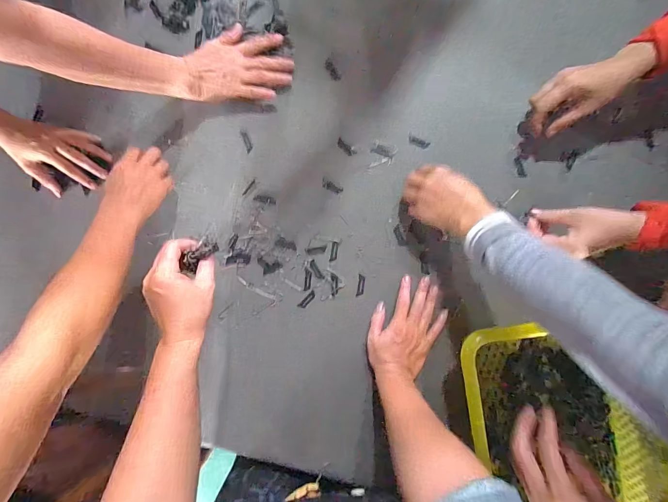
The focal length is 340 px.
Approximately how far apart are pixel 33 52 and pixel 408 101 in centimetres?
47.4

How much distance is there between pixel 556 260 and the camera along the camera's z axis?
0.327 meters

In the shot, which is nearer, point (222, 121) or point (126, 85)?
point (126, 85)

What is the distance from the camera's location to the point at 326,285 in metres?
0.537

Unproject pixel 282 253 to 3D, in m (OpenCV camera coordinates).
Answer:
(-0.081, 0.003, 0.537)

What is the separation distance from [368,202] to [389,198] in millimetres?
35

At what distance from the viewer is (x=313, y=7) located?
20.86 inches

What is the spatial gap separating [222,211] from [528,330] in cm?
45.4

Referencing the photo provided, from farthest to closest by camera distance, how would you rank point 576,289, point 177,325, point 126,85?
point 126,85, point 177,325, point 576,289

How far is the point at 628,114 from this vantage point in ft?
1.614

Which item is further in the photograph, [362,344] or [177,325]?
[362,344]

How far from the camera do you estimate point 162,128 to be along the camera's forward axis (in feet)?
1.790

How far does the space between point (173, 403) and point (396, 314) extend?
1.026 feet

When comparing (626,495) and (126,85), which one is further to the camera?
(626,495)

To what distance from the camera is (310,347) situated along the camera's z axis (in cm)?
53.3

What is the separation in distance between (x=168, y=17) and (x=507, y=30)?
53.9 cm

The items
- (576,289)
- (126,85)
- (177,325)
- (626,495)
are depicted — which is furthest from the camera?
(626,495)

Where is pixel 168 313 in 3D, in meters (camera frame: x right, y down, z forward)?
(-0.176, 0.067, 0.360)

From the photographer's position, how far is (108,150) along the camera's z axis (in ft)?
1.817

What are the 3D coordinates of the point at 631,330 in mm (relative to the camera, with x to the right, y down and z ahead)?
(232, 62, 263)

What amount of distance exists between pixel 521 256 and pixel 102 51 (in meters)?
0.544

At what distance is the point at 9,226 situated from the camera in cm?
58.4

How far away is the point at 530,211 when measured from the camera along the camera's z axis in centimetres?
47.9
